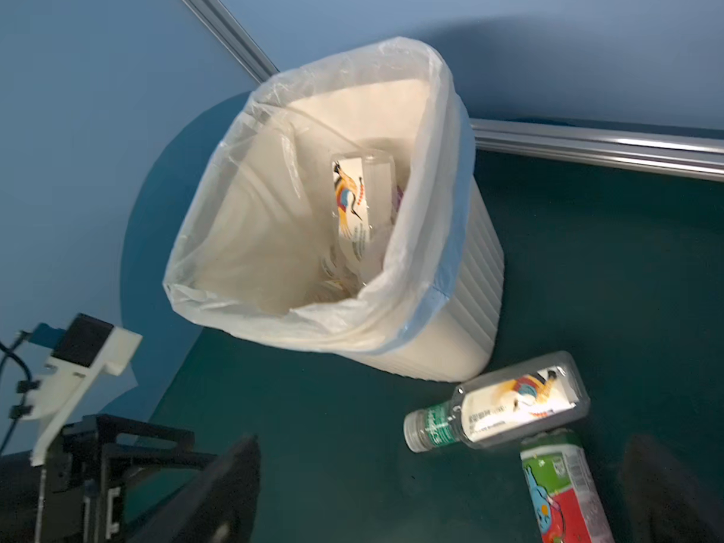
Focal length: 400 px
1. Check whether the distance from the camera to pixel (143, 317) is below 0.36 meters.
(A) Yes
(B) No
B
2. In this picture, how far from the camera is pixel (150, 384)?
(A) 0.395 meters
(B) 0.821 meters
B
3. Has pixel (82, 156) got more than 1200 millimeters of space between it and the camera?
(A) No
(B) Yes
A
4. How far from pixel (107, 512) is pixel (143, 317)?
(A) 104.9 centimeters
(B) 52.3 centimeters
B
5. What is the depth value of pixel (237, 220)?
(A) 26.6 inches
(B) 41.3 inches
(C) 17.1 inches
C
